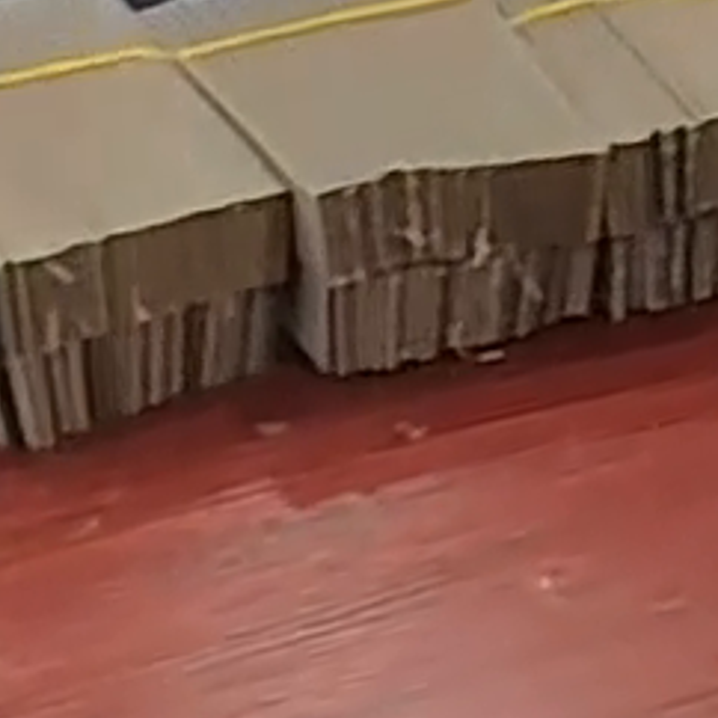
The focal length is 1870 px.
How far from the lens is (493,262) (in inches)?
21.71

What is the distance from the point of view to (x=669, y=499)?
0.507m

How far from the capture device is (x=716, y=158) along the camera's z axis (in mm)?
558

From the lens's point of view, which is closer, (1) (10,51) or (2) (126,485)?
(2) (126,485)

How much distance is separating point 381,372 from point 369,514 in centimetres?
6.9

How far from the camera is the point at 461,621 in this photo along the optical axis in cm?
46.2

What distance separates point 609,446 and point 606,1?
0.529 feet

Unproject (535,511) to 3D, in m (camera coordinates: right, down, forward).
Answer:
(0.047, 0.041, 0.501)

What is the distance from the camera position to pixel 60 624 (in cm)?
46.2

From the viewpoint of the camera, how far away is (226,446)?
1.740ft

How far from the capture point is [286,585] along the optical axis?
1.558ft

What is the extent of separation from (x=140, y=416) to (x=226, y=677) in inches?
4.58

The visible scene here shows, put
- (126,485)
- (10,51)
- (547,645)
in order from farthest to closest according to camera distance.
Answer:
(10,51), (126,485), (547,645)

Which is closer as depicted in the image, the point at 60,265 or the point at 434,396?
the point at 60,265

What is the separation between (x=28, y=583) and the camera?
474 millimetres

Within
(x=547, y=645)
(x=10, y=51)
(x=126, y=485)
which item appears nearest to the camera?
(x=547, y=645)

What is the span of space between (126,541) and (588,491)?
0.413 feet

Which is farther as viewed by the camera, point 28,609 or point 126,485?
point 126,485

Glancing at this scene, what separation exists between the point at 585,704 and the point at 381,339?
0.505ft

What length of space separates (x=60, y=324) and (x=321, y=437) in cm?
8.1

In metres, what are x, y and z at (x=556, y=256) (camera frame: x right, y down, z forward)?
(0.059, -0.030, 0.561)

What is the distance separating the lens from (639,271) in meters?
0.585

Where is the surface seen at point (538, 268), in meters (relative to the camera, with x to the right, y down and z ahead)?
(0.053, -0.027, 0.560)
